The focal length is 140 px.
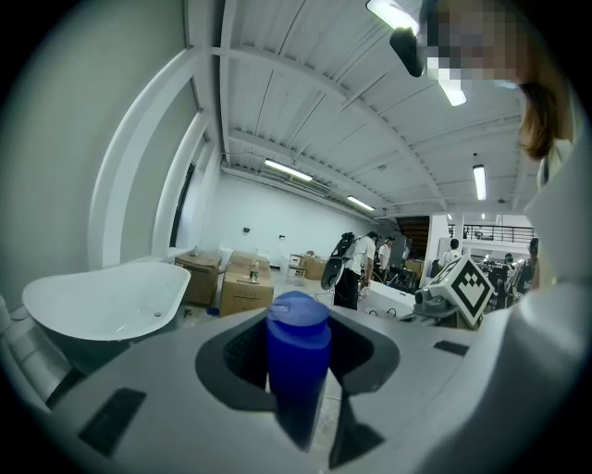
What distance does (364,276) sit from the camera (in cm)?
173.6

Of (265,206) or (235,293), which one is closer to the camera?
(235,293)

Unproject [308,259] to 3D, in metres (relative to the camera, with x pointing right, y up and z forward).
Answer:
(0.345, -0.621, 3.884)

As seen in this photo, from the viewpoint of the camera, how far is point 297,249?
180.28 inches

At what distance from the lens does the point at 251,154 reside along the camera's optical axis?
118.75 inches

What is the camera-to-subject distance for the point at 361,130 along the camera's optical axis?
1786 millimetres

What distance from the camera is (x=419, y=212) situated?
350.4 centimetres

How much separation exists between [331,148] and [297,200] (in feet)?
7.261

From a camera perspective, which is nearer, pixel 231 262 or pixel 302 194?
pixel 231 262

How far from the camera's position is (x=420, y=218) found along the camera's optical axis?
395.5 cm

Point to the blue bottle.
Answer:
(297, 353)

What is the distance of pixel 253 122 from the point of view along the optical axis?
79.26 inches

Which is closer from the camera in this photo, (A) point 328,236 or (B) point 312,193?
(B) point 312,193

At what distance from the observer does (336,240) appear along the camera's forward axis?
5.124 m

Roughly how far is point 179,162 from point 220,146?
161.7cm

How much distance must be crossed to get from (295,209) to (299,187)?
76.0cm

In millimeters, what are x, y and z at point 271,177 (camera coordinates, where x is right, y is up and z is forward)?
(-704, 1723, 3759)

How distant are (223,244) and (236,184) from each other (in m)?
1.776
